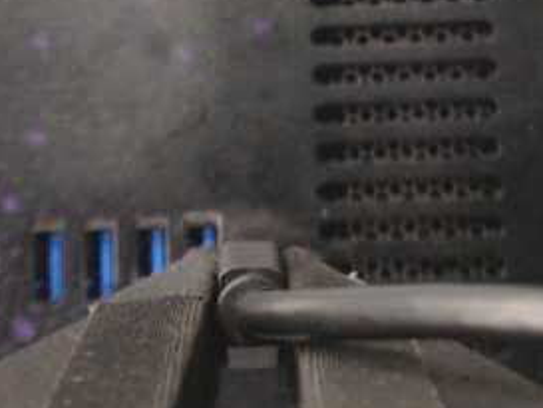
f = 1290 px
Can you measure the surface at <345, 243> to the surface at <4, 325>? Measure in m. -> Approx. 0.056 metres.
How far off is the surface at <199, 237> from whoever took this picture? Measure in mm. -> Approx. 209 millimetres.
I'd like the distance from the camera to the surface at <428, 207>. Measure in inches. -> Approx. 8.2 inches.
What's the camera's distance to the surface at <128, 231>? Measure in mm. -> Approx. 209 millimetres.
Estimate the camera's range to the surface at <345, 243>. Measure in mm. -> Approx. 208 millimetres.
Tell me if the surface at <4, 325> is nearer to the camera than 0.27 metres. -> Yes.
